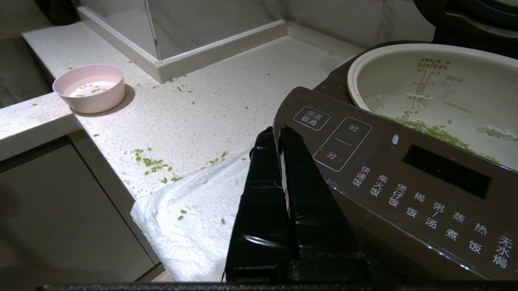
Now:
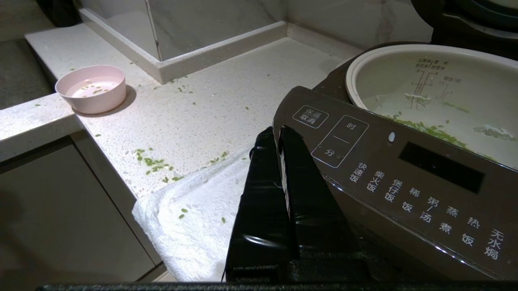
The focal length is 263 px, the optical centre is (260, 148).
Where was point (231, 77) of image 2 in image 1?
[231, 76]
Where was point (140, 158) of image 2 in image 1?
[138, 158]
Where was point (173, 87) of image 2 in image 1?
[172, 87]
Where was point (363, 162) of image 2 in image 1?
[366, 165]
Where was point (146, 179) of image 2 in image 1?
[145, 179]
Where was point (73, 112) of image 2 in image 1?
[70, 112]
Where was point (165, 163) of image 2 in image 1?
[164, 164]
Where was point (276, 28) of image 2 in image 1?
[276, 27]
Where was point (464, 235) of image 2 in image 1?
[471, 242]
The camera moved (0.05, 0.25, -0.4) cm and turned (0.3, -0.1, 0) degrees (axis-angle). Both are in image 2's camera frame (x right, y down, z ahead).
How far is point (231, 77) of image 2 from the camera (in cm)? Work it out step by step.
Same point in image 1: (231, 76)
Lens distortion: small
Without the rotation = (231, 76) rotated by (-0.3, 0.1, 0) degrees = (232, 77)
Disparity in x = 232 - 231 = 1 px, too small to triangulate
Estimated depth ~ 60.7 cm
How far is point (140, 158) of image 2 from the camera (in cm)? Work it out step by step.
Same point in image 1: (138, 158)
Lens distortion: small
Without the rotation = (138, 158) rotated by (-0.3, 0.1, 0) degrees = (139, 159)
Disparity in x = 139 - 140 = -1 px, too small to triangulate
Estimated depth ~ 42.1 cm
